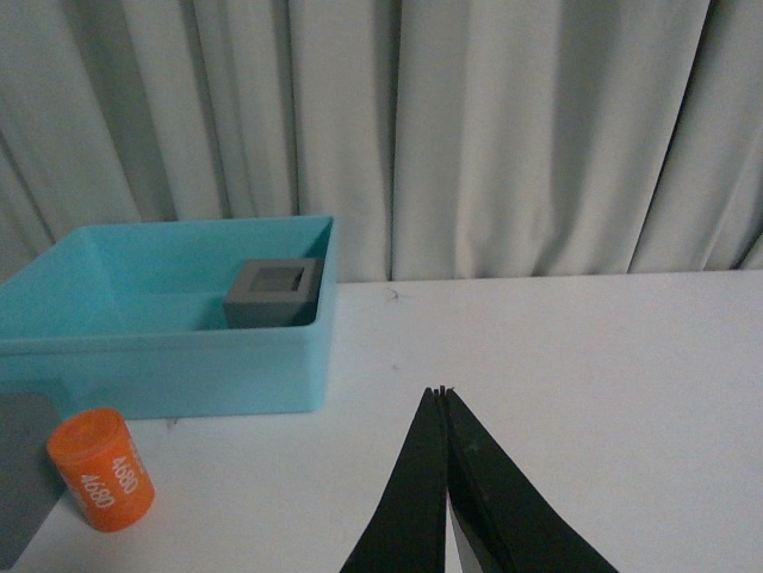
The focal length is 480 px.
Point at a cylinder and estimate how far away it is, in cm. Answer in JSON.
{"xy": [103, 469], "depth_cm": 31.6}
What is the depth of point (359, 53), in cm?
49.6
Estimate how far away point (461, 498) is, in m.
0.078
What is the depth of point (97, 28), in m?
0.484
